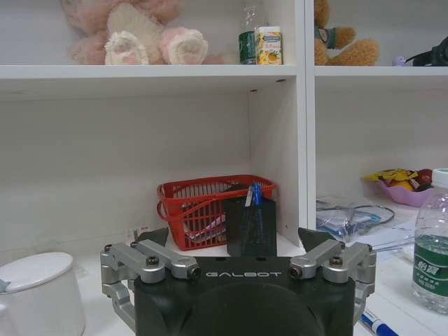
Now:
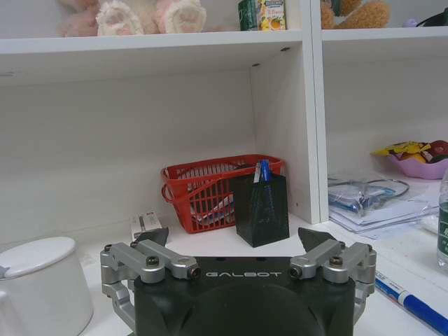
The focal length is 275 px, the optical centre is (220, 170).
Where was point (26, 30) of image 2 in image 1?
[37, 49]
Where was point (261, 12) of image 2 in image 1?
[259, 45]
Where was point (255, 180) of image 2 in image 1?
[246, 204]
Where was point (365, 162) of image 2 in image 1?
[355, 185]
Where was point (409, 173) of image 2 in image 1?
[397, 199]
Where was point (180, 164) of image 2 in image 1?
[176, 181]
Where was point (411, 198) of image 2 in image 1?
[395, 226]
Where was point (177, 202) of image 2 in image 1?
[171, 220]
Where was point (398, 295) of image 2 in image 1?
[372, 323]
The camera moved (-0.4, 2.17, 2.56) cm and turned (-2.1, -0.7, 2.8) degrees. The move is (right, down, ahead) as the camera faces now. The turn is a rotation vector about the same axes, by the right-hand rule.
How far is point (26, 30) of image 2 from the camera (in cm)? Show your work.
Same point in image 1: (37, 49)
Lens distortion: small
Without the rotation = (37, 49) rotated by (2.1, 0.7, -2.8) degrees = (33, 47)
Parallax in y = 47 − 30 = 17 px
Pixels from centre = 47 − 170 = -123 px
Depth = (focal length × move down − pixels from centre × move ahead) / parallax = (275 × 2.17 − (-123) × 2.56) / 17 = (596.75 − (-314.88)) / 17 = 911.63 / 17 = 53.6 cm
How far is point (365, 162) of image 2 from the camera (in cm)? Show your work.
Same point in image 1: (355, 185)
Lens distortion: small
Without the rotation = (355, 185) rotated by (2.1, 0.7, -2.8) degrees = (359, 168)
Parallax in x = 359 − 365 = -6 px, too small to triangulate
Estimated depth ≈ 82.6 cm
